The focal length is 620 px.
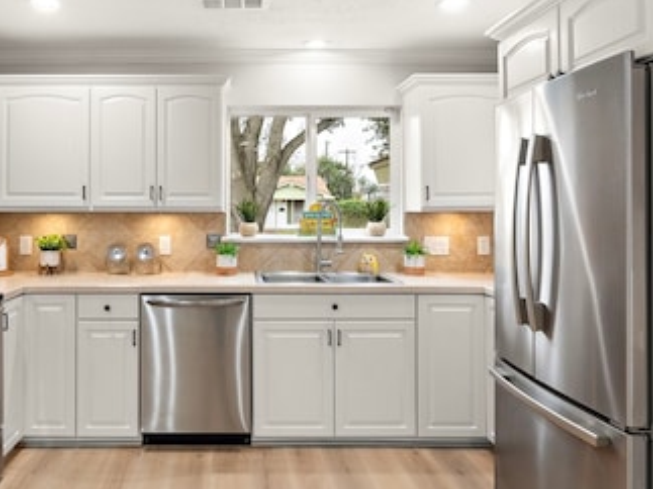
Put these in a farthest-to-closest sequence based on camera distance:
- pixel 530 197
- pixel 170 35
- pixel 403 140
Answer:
pixel 403 140 > pixel 170 35 > pixel 530 197

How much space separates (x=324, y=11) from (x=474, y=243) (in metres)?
1.87

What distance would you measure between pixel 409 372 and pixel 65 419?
75.8 inches

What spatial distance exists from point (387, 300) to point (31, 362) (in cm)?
200

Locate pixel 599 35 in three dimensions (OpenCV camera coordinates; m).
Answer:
(0.84, -0.66, 2.05)

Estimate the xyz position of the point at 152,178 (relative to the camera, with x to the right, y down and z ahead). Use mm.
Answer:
(-1083, -408, 3675)

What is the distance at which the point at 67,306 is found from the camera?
328 centimetres

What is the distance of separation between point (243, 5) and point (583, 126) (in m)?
1.85

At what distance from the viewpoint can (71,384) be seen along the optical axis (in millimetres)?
3299

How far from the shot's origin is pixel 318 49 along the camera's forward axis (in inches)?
159

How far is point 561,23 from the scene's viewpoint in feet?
7.43

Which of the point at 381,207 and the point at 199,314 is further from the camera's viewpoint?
the point at 381,207

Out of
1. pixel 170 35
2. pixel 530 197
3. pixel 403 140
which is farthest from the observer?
pixel 403 140

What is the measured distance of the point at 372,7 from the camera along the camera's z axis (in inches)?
128

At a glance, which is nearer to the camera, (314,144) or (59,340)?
(59,340)

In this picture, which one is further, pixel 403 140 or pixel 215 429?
pixel 403 140

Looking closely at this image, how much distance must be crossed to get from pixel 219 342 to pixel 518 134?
188 centimetres

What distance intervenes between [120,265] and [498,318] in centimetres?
234

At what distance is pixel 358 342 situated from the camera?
3.50 meters

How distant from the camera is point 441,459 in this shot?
11.3 feet

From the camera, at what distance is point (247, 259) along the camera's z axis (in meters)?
4.09

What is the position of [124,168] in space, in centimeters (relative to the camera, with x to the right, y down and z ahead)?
(-126, -47, 365)

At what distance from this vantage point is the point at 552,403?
7.43ft
